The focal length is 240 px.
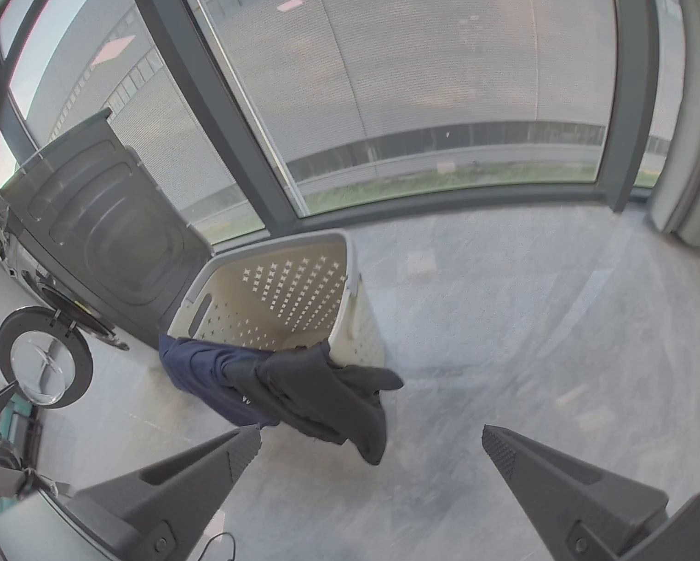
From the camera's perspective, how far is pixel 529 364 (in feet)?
1.53

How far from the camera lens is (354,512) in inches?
14.75

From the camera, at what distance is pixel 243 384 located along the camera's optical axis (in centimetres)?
32.3

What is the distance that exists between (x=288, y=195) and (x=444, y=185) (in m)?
0.69

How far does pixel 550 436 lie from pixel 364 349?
0.46 m

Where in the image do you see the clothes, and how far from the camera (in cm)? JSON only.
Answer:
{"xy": [329, 396], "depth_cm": 26.8}

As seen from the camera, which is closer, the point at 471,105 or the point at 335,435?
the point at 335,435

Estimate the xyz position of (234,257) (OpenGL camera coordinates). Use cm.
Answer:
(-25.8, 5.5, -51.1)

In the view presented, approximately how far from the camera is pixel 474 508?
1.015ft

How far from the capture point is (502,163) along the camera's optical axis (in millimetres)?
822

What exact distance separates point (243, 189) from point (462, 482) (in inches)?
45.05

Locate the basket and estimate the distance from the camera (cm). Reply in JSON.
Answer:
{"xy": [283, 287], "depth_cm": 56.8}

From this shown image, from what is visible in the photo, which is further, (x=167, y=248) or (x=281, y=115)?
(x=281, y=115)

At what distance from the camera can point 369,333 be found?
43.5 centimetres

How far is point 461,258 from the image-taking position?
0.76m

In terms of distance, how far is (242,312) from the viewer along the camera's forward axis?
1.944 feet

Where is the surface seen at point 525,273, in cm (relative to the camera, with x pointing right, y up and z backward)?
(54.7, 3.3, -63.5)

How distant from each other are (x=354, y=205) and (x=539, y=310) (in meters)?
0.84

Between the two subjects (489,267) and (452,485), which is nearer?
(452,485)
